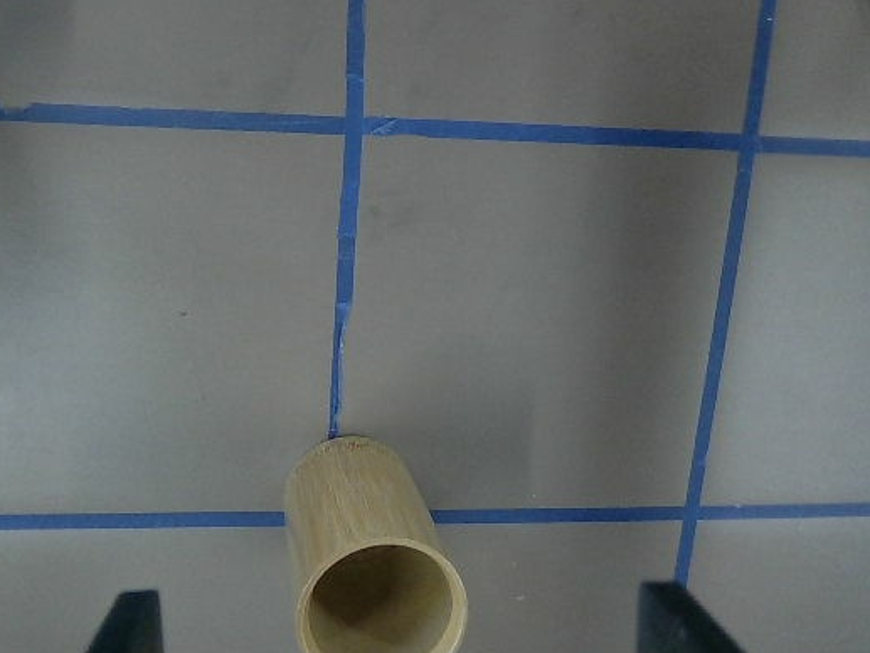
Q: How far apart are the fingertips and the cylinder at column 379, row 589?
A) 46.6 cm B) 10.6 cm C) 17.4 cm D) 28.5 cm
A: D
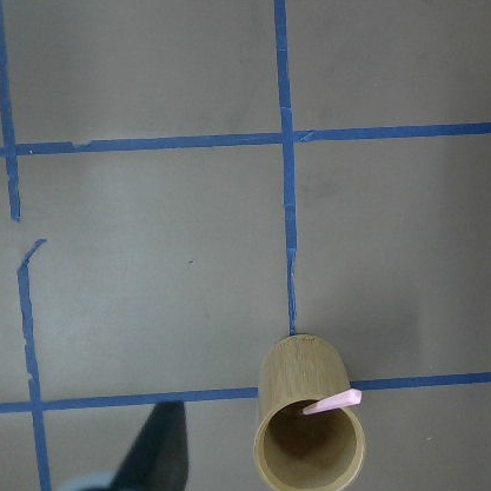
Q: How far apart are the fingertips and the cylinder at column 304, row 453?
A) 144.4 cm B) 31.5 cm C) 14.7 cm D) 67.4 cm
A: B
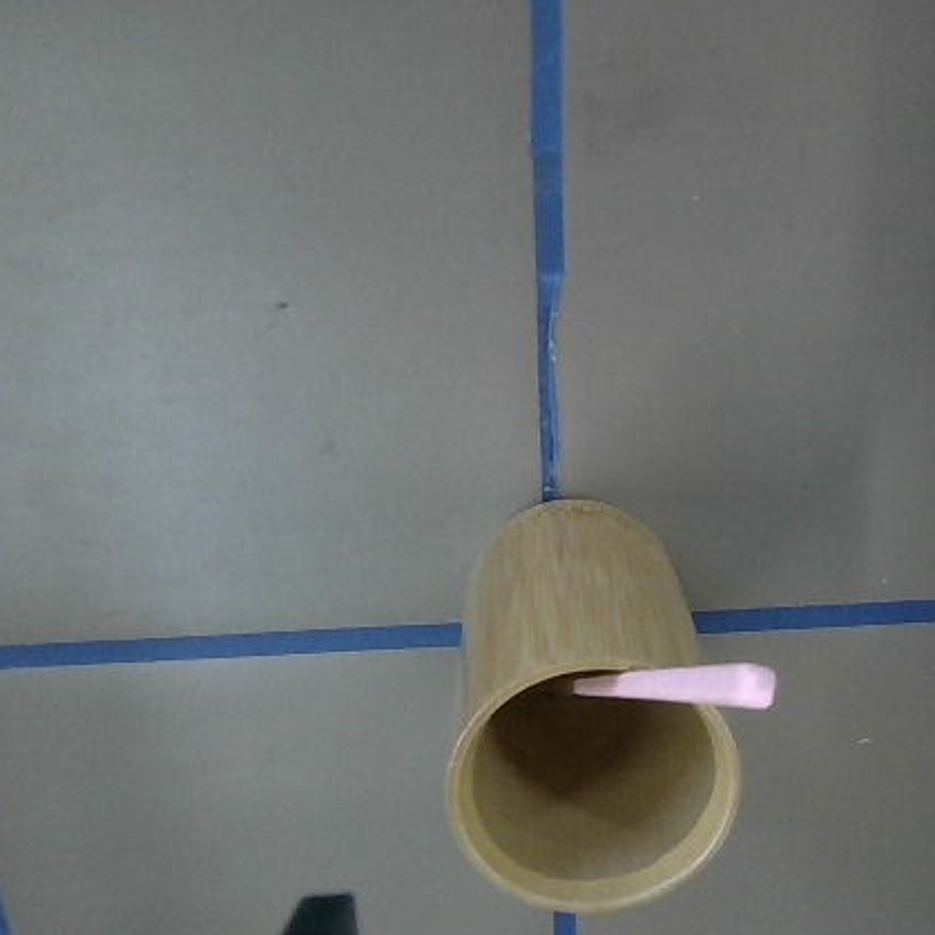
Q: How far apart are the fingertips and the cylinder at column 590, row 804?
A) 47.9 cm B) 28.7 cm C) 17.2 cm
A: C
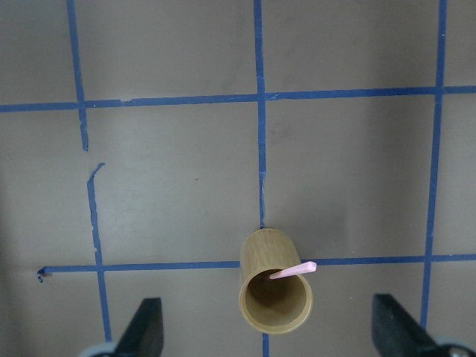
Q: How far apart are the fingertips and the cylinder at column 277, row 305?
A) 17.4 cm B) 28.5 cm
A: B
